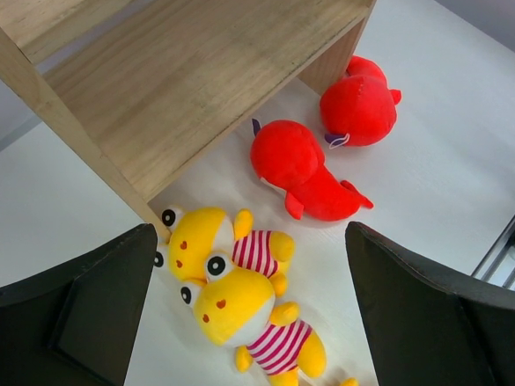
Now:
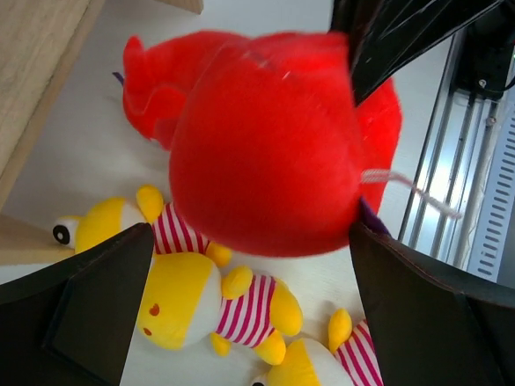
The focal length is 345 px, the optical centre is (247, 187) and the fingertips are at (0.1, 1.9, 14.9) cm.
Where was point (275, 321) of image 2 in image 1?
[301, 359]
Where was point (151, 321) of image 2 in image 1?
[214, 311]
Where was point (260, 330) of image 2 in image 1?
[284, 362]
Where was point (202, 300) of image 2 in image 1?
[258, 313]
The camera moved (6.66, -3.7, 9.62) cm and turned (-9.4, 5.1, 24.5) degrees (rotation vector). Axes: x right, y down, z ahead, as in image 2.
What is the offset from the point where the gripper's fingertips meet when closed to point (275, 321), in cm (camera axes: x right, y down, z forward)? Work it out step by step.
In image 1: (301, 359)
Lens distortion: small
With the camera's turn undone = (301, 359) rotated by (9.4, -5.1, -24.5) degrees = (318, 264)
Shift in y = 264 - 321 = -57 px
Pixels from centre = 264 - 187 = 77 px
Depth = (focal length × move down - pixels from centre × move ahead) / shift = (345 × (-3.7) - 77 × 9.62) / (-57) = (-1276.5 - 740.74) / (-57) = -2017.24 / (-57) = 35.4 cm
Right of the camera = (x - centre x) × depth / focal length = (275 - 247) × 35.4 / 345 = 2.9 cm
Down from the camera = (y - centre y) × depth / focal length = (321 - 187) × 35.4 / 345 = 13.7 cm
From the fingertips = (right, down, depth) - fingertips = (2.9, 13.7, 35.4) - (0.1, 1.9, 14.9) = (2.8, 11.8, 20.5) cm
Between the fingers? no
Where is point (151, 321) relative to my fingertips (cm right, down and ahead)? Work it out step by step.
In image 1: (214, 311)
Lens distortion: small
With the camera's turn undone = (214, 311) rotated by (9.4, -5.1, -24.5) degrees = (227, 261)
Shift in x = 227 - 151 = 76 px
Pixels from centre = 227 - 247 = -20 px
Depth = (focal length × move right - pixels from centre × move ahead) / shift = (345 × 6.66 - (-20) × 9.62) / 76 = (2297.7 - (-192.4)) / 76 = 2490.1 / 76 = 32.8 cm
Right of the camera = (x - centre x) × depth / focal length = (151 - 247) × 32.8 / 345 = -9.1 cm
Down from the camera = (y - centre y) × depth / focal length = (321 - 187) × 32.8 / 345 = 12.7 cm
From the fingertips = (right, down, depth) - fingertips = (-9.1, 12.7, 32.8) - (0.1, 1.9, 14.9) = (-9.2, 10.8, 17.9) cm
Between the fingers? no
